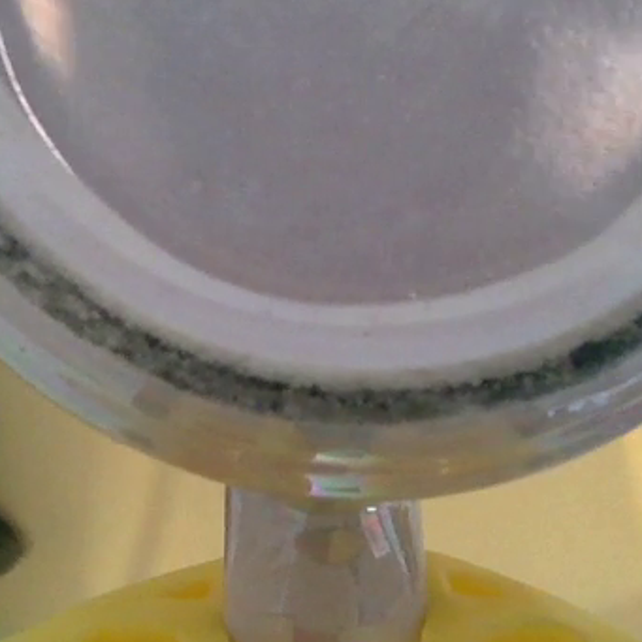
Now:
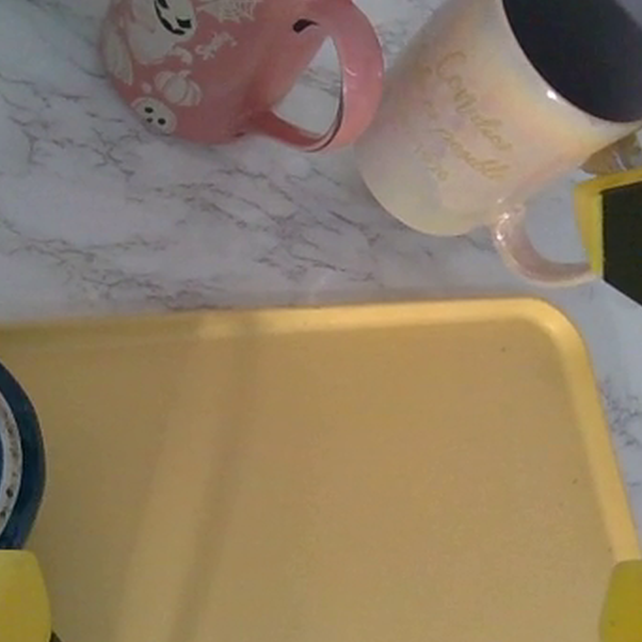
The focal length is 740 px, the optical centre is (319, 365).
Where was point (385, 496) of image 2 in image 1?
hidden
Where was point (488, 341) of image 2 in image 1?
hidden
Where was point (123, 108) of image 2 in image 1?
out of view
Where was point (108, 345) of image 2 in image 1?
hidden
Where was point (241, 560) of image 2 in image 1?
hidden
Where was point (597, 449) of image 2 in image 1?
hidden
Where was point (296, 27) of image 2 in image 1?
out of view
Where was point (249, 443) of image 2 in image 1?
hidden
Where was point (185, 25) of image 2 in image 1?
out of view
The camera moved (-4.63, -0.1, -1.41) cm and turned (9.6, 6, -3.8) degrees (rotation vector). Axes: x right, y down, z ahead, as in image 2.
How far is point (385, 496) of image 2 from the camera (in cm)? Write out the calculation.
Same point in image 1: hidden, so can't triangulate
Depth by eye ≈ 33.0 cm
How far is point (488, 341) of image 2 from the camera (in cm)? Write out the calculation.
Same point in image 1: hidden, so can't triangulate
Depth by eye ≈ 38.1 cm
